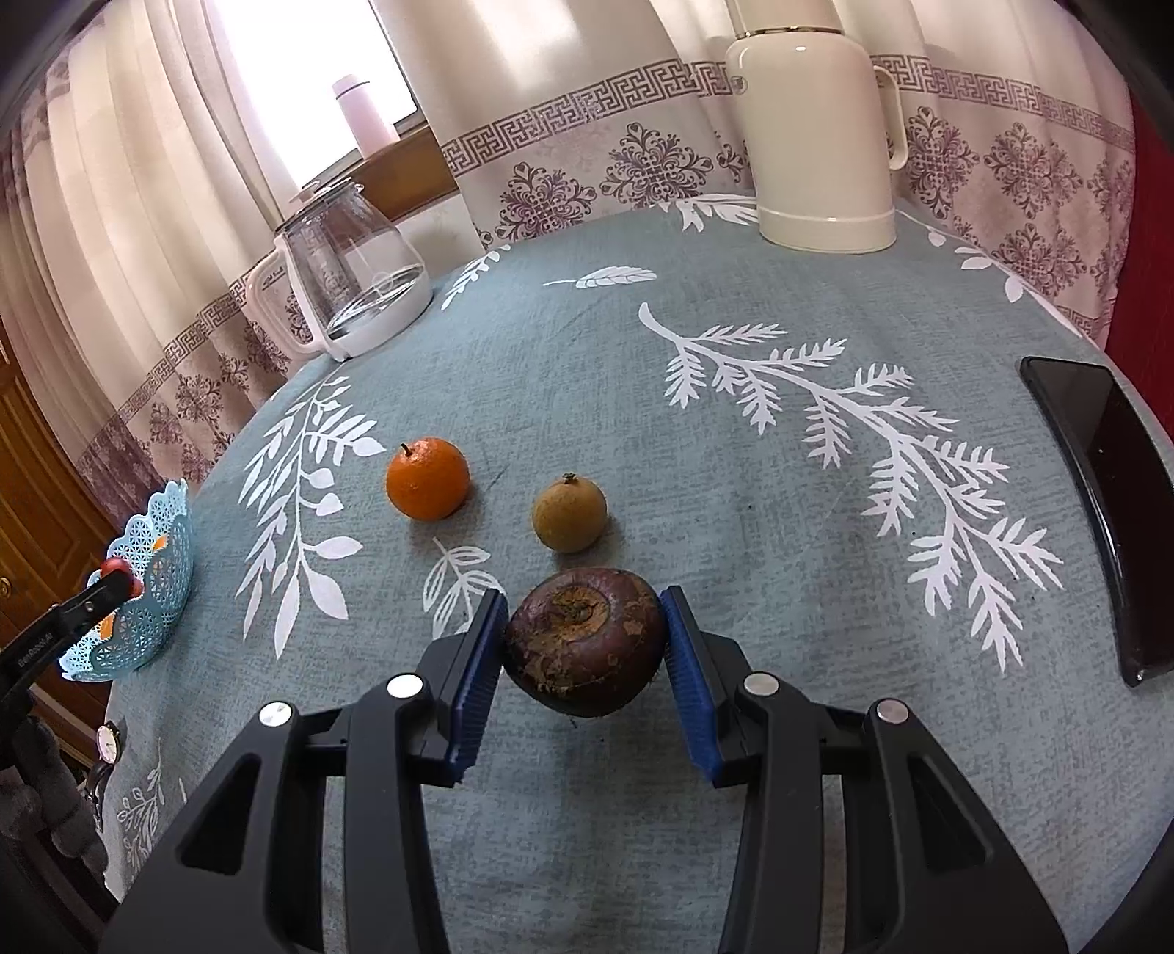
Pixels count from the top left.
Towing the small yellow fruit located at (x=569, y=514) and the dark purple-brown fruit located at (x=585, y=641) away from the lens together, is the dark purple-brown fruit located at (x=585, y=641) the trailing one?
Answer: yes
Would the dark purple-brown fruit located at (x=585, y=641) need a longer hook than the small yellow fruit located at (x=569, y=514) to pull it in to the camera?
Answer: no
